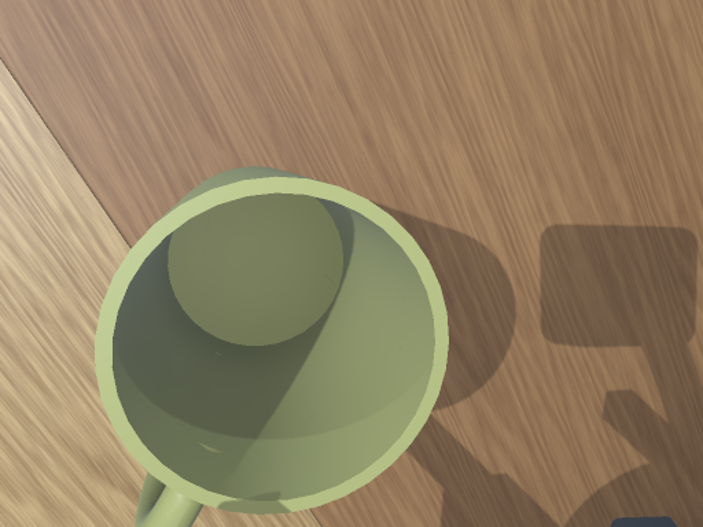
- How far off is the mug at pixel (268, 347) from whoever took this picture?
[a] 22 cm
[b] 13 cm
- [a]
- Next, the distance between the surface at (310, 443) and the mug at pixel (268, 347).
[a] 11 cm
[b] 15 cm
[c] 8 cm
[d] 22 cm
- [c]
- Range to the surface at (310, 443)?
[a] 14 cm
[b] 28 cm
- [a]
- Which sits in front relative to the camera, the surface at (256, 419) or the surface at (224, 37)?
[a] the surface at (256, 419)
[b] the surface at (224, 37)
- [a]
